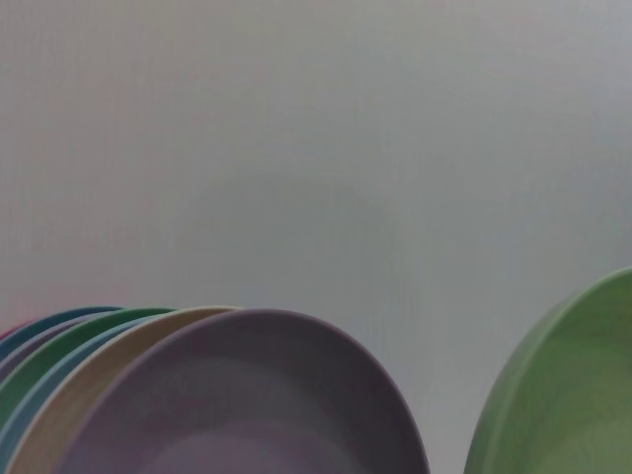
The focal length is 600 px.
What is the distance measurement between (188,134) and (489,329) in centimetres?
30.1

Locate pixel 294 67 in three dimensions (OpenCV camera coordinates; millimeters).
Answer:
(-12, -140, 490)

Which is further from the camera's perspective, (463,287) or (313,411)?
(463,287)

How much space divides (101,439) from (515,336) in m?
0.403

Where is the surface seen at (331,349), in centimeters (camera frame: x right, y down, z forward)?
(1.0, 5.0, 27.4)

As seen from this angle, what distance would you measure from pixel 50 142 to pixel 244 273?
0.543ft

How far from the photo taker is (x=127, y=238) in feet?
1.443

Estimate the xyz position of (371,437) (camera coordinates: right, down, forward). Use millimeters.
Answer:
(30, 94, 287)

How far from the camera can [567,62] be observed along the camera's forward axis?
58.3 cm

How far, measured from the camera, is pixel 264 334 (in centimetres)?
26.0

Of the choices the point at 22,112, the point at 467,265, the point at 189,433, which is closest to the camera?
the point at 189,433

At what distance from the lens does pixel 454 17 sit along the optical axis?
540 mm

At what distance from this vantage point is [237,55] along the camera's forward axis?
475mm

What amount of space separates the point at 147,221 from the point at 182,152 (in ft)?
0.192

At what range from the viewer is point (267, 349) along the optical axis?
10.41 inches

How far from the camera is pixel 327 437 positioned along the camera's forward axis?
28.3 centimetres

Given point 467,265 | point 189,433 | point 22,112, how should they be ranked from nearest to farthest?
point 189,433 < point 22,112 < point 467,265

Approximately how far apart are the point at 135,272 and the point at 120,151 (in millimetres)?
90

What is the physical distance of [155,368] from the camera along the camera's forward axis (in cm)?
23.5

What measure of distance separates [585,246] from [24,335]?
47.6 cm

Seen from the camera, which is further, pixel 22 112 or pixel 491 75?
pixel 491 75

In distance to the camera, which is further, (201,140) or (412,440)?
(201,140)

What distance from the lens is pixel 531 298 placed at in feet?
1.775
